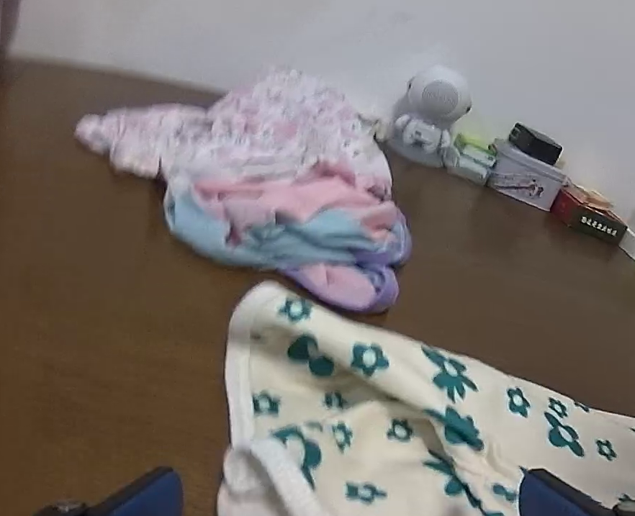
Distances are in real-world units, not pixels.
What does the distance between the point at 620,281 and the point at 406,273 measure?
361 millimetres

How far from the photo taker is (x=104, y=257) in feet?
0.990

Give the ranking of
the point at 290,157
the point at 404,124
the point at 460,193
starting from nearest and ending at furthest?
the point at 290,157
the point at 460,193
the point at 404,124

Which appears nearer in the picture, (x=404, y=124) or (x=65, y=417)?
(x=65, y=417)

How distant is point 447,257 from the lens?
454 millimetres

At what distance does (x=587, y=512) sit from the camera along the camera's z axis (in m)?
0.096

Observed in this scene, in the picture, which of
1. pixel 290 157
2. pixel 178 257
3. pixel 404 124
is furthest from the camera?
pixel 404 124

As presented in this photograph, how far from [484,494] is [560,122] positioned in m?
0.707

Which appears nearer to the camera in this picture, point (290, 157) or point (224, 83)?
point (290, 157)

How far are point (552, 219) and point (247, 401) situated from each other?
0.600 metres

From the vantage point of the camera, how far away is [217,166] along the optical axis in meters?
0.367

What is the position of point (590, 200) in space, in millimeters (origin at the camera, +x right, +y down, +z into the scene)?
(401, -99, 726)

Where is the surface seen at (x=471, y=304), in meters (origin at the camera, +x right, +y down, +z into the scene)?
(0.116, 0.033, 0.391)

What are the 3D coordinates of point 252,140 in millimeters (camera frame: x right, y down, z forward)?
(-54, -98, 435)

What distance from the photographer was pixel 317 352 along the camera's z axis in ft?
0.758

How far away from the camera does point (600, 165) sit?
0.771 m

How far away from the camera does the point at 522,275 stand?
0.476m

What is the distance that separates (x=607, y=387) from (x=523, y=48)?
0.542 m

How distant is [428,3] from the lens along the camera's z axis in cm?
68.1

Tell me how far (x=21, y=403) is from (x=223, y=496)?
97 millimetres

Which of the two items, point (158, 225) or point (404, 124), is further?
point (404, 124)

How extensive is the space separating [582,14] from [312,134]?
0.507 metres

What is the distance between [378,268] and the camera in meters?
0.349
